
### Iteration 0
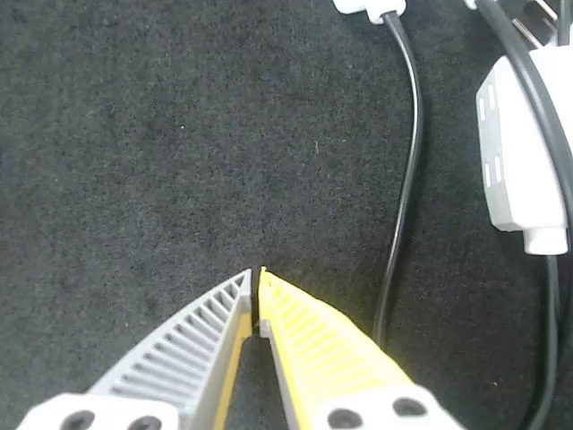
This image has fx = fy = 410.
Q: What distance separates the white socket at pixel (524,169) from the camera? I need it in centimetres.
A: Approx. 11 centimeters.
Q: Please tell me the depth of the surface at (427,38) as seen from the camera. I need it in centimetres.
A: Approx. 14 centimeters.
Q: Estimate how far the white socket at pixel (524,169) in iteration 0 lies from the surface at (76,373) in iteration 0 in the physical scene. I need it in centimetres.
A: Approx. 15 centimeters.

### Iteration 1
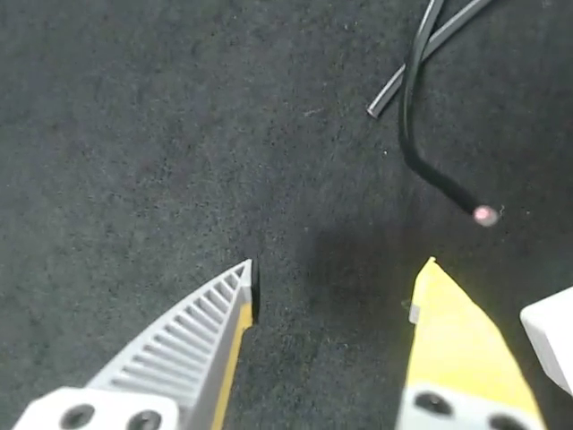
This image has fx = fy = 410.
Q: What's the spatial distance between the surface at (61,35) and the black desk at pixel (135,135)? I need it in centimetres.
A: Approx. 5 centimeters.
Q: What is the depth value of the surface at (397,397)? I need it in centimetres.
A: Approx. 15 centimeters.
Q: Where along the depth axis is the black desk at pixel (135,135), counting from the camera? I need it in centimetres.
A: Approx. 16 centimeters.
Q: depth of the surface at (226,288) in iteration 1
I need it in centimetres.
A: Approx. 11 centimeters.
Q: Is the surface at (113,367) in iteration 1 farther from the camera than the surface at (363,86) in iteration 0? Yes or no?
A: No.
